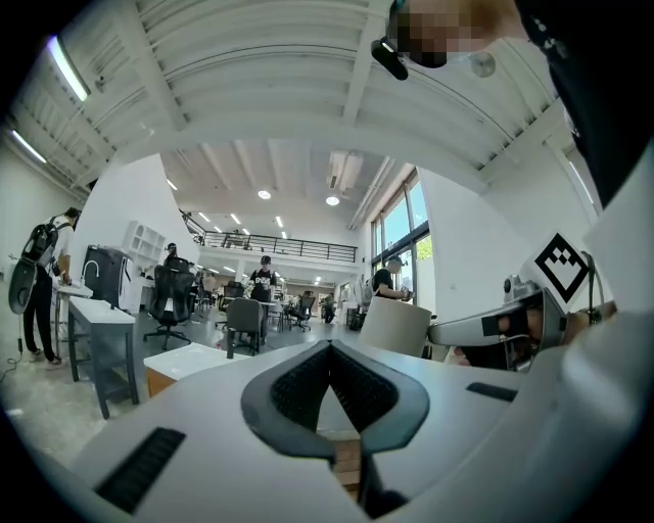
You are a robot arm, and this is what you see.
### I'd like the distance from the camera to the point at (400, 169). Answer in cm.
355.8 cm

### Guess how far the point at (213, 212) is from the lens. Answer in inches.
238.7 in

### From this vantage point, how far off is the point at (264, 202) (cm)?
646.7 cm

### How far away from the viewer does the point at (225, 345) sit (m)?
2.025 m

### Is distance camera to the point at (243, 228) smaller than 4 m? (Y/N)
N

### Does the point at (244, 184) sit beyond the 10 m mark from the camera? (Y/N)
N

